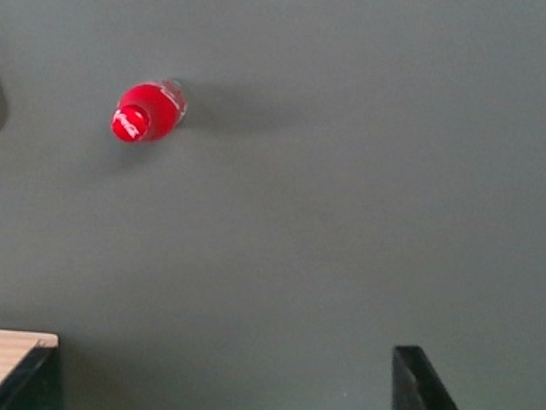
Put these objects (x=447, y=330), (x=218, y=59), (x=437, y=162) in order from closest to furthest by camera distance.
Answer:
1. (x=218, y=59)
2. (x=437, y=162)
3. (x=447, y=330)

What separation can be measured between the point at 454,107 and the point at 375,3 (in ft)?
0.47

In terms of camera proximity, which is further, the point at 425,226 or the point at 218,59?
the point at 425,226

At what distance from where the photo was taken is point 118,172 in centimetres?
60.6

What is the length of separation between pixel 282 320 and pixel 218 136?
0.746ft

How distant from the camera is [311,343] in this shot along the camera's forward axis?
675mm

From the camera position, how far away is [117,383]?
0.67 meters

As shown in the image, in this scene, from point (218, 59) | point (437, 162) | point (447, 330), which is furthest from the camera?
point (447, 330)

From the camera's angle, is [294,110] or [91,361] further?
[91,361]

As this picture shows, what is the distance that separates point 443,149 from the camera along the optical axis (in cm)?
62.5

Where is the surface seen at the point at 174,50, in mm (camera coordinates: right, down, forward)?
(-103, -162, 576)

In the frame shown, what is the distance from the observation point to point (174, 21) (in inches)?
22.36

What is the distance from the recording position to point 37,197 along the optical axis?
60.7 centimetres

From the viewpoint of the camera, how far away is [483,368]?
27.56 inches

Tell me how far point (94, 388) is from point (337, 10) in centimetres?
51.3

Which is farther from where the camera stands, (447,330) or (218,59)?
(447,330)

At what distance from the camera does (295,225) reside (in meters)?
0.64

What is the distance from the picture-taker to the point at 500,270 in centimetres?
66.8

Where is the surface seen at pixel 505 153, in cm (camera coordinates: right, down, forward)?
(25.9, -5.8, 63.1)

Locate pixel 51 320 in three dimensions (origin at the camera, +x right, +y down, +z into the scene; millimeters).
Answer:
(-253, 131, 645)

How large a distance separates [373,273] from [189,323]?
21.9cm

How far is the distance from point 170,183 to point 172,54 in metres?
0.14

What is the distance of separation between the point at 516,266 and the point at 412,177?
16.8 centimetres
